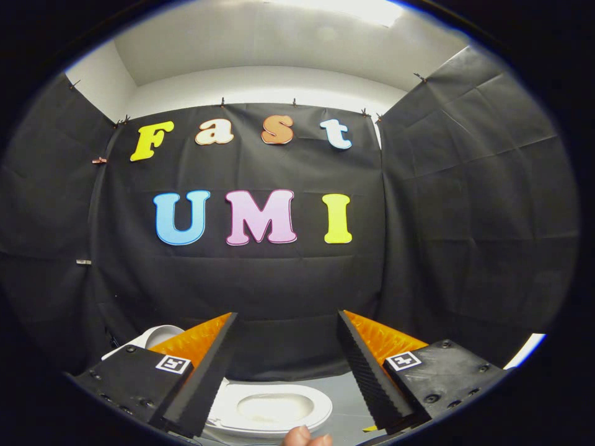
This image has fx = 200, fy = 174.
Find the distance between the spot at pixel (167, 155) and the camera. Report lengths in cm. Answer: 94.9cm
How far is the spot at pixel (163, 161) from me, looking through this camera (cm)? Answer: 93.8cm
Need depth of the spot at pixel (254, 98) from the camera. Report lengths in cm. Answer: 115.1cm
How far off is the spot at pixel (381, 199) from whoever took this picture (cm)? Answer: 112.5cm
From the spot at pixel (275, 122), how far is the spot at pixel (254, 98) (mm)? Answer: 342mm
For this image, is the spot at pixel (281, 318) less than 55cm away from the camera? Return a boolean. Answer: false
